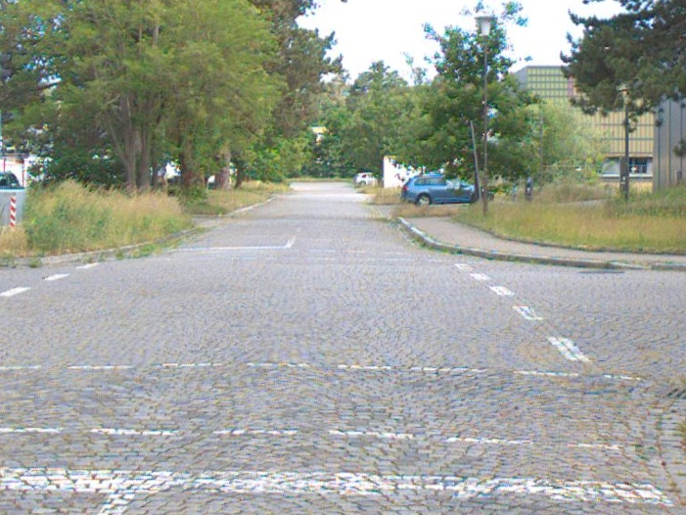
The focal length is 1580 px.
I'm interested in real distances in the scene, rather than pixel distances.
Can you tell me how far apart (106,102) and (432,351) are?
46.5 m

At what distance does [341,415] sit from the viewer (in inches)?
395

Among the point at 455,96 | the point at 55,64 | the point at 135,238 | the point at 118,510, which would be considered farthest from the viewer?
the point at 55,64

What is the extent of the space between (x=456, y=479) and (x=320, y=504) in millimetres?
959

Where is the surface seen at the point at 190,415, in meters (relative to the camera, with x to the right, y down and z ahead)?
(-0.97, 0.95, 10.06)

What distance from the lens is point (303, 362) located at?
1251 cm

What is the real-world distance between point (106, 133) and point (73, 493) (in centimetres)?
5638

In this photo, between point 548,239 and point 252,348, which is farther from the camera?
point 548,239

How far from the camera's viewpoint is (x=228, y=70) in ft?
181

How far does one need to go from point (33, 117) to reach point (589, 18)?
2343 centimetres

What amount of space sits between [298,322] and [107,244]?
47.6 ft

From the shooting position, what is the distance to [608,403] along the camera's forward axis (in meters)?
10.9

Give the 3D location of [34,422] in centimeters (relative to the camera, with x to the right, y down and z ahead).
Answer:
(-188, 95, 975)

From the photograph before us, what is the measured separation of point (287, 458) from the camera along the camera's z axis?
8.66 meters

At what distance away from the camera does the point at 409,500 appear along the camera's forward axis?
25.5 feet

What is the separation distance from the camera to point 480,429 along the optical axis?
9744mm

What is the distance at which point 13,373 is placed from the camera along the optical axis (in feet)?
39.6

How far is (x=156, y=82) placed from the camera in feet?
187

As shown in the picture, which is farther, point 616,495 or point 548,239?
point 548,239

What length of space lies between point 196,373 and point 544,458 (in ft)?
12.5

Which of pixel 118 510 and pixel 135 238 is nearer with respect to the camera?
pixel 118 510

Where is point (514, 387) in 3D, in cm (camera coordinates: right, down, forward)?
(127, 91, 1175)

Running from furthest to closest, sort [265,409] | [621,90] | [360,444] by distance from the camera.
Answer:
[621,90], [265,409], [360,444]
